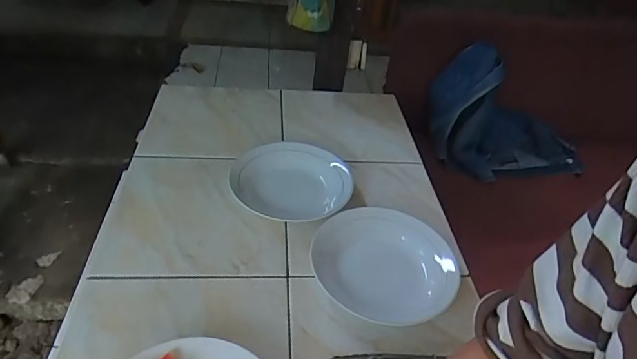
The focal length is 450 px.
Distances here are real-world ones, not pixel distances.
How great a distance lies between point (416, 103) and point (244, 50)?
55.23 inches

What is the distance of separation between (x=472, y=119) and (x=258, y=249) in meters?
1.010

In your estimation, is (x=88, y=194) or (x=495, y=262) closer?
(x=495, y=262)

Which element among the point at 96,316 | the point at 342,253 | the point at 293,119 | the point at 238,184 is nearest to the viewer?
the point at 96,316

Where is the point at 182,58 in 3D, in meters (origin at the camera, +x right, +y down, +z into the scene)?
(-0.756, -0.670, 2.482)

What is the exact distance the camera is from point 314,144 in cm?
90.1

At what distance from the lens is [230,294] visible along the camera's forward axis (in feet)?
2.172

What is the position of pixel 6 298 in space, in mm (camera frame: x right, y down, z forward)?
(-1020, 389, 1465)

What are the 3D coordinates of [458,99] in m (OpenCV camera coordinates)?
(0.466, -0.268, 1.495)

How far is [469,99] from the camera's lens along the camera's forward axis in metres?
1.471

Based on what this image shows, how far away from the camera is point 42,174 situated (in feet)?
6.150

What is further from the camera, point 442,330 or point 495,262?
point 495,262

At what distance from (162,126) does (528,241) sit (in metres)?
1.143

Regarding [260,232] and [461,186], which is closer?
[260,232]

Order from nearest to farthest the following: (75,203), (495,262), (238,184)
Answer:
(238,184) < (495,262) < (75,203)

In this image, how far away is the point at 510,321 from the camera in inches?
13.49

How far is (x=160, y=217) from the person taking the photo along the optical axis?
758 mm

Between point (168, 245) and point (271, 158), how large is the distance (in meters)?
0.265

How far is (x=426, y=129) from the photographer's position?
4.790 feet

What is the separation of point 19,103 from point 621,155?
2380 millimetres

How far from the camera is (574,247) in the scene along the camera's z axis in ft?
1.109

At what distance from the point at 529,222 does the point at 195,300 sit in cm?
117.0

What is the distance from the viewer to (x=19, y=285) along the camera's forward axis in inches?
59.63
